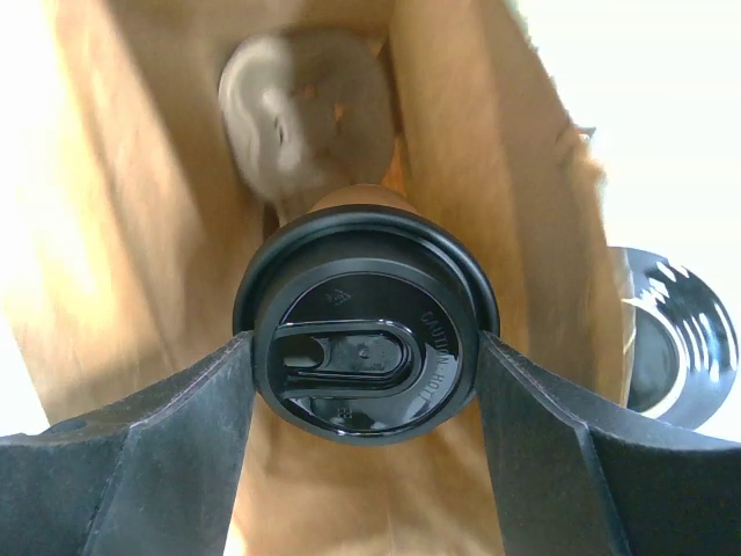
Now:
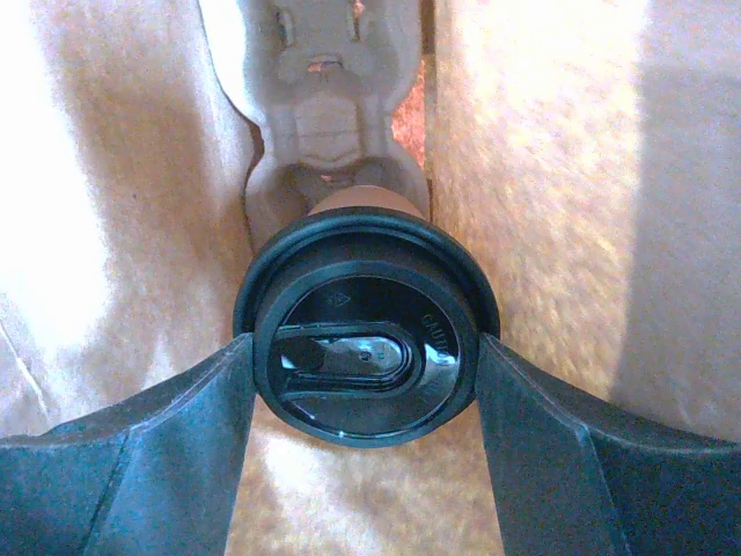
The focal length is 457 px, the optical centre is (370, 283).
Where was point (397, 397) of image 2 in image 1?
moved
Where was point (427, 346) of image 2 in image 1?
moved
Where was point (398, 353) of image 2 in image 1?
moved
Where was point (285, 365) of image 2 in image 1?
moved
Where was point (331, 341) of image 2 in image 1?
moved
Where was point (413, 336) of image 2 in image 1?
moved
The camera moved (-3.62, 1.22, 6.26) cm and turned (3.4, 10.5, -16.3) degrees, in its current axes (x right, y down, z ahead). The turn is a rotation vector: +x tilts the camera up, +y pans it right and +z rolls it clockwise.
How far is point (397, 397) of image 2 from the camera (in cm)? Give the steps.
Same point in image 1: it moved, so can't triangulate
Estimated depth ≈ 12.2 cm
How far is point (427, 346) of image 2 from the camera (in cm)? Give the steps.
Same point in image 1: it moved, so can't triangulate
Estimated depth ≈ 11.9 cm
